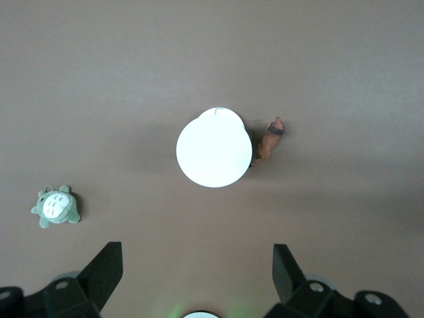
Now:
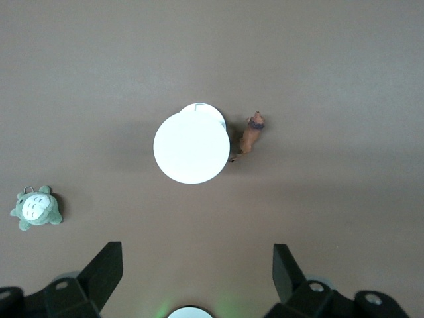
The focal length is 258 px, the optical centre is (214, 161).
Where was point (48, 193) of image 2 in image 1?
[67, 192]
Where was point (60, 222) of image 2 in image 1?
[78, 221]
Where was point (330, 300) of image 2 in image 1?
on the gripper
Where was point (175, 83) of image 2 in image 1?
[195, 87]
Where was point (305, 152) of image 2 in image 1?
[324, 159]
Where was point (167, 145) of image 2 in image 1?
[190, 148]
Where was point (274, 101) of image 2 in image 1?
[294, 107]
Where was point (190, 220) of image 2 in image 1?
[206, 224]
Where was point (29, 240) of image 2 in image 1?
[47, 238]
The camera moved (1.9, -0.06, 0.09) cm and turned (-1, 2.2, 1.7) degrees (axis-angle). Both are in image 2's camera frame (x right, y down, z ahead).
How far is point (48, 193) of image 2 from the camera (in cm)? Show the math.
In image 1: (67, 192)
Lens distortion: small
With the camera's turn undone = (67, 192) rotated by (1, -2.2, -1.7) degrees = (55, 193)
Shift in x = 55 - 48 = 7 px, too small to triangulate
Depth: about 63.3 cm
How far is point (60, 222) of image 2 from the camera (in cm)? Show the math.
In image 1: (78, 221)
Lens distortion: small
With the camera's turn undone = (78, 221) rotated by (1, -2.2, -1.7) degrees = (67, 222)
Shift in x = 67 - 60 = 7 px, too small to triangulate
Depth: about 66.0 cm
